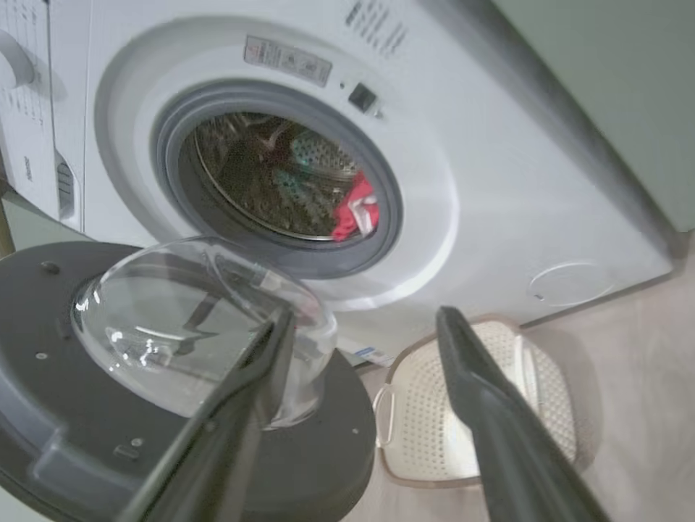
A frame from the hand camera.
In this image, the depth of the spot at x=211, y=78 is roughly 41.1 cm.
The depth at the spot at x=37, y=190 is 59.4 cm.
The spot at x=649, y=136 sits 35.3 cm from the camera.
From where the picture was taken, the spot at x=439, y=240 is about 53.2 cm away.
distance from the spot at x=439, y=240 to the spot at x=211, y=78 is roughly 35.5 cm
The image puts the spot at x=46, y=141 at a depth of 50.3 cm.
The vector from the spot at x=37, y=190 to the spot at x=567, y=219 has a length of 80.0 cm.
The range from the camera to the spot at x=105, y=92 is 43.3 cm.
